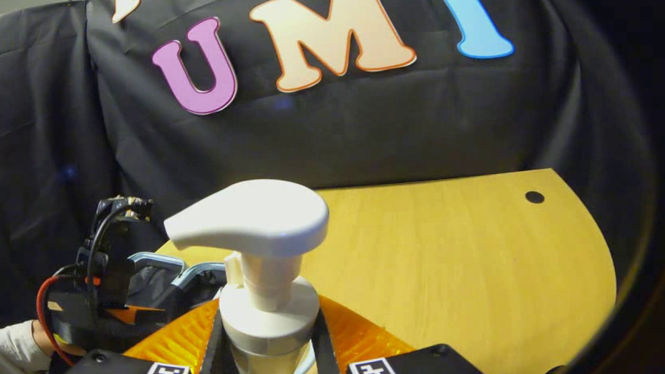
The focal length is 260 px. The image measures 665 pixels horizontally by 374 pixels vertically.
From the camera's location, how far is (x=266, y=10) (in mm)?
538

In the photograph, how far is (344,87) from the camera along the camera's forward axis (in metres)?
0.647

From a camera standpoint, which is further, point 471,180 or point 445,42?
point 471,180

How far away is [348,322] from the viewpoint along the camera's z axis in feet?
0.356

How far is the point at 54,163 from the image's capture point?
1.547ft

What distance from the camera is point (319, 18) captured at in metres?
0.551

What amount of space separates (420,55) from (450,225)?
0.478 m

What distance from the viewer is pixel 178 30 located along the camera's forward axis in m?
0.565

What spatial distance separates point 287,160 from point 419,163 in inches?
15.62

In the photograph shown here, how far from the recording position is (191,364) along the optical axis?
0.204 ft

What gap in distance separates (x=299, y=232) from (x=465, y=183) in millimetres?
729

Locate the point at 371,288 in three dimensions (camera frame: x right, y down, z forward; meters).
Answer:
(0.077, 0.199, 0.420)

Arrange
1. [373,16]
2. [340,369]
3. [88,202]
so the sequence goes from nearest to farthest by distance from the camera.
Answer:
[340,369]
[373,16]
[88,202]

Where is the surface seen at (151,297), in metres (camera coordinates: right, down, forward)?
(-0.375, 0.283, 0.408)

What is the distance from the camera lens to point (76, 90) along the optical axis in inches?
21.23

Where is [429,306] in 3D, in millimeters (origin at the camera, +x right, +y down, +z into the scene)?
(169, 212, 354)

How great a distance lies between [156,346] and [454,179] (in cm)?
78.8

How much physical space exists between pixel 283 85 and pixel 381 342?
2.298ft

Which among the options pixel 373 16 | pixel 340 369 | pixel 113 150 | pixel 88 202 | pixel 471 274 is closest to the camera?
pixel 340 369

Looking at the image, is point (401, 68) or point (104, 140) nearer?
point (401, 68)

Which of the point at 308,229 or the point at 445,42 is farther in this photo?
the point at 445,42

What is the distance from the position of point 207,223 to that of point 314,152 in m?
0.689

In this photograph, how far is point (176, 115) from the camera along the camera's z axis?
714 millimetres
